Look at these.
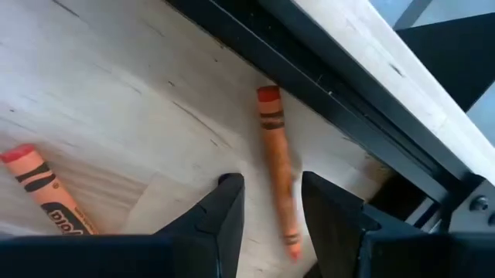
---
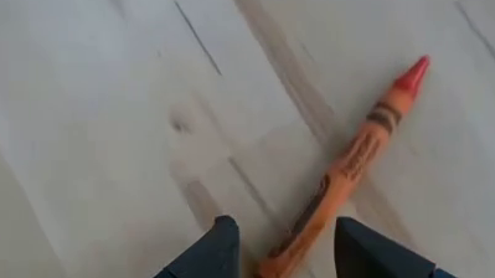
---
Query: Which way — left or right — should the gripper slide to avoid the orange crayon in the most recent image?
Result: left
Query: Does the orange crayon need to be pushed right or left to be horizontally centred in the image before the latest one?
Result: right
